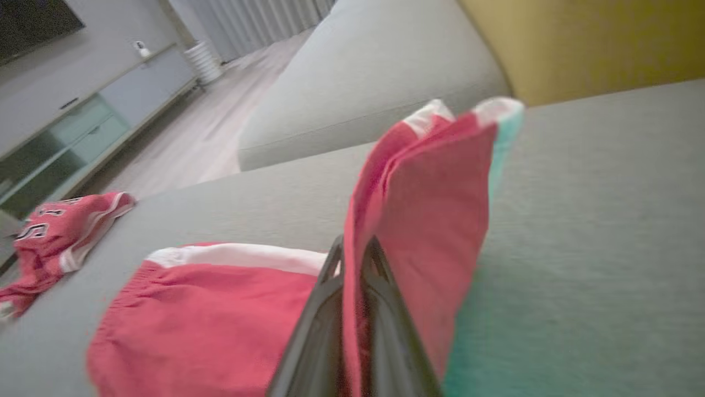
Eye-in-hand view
Depth estimate for the low cabinet @ (93, 133), please. Roughly is fine. Tell me briefly.
Around 71 inches.

Depth estimate for the spot at (557, 189), please. Roughly is fine. Tell me briefly.
Around 8 inches.

Depth estimate for the spot at (185, 96), please. Roughly is fine. Tell me briefly.
Around 119 inches.

Depth estimate for the spot at (595, 374), please. Roughly is fine. Tell me briefly.
Around 5 inches.

Depth estimate for the spot at (301, 202), please. Roughly is fine. Tell me briefly.
Around 11 inches.

Depth estimate for the spot at (261, 62), please. Roughly is fine. Tell me briefly.
Around 110 inches.

How far is the spot at (535, 86) from where the picture was taken? Roughly is fine. Answer in a sentence.
Its depth is about 16 inches.

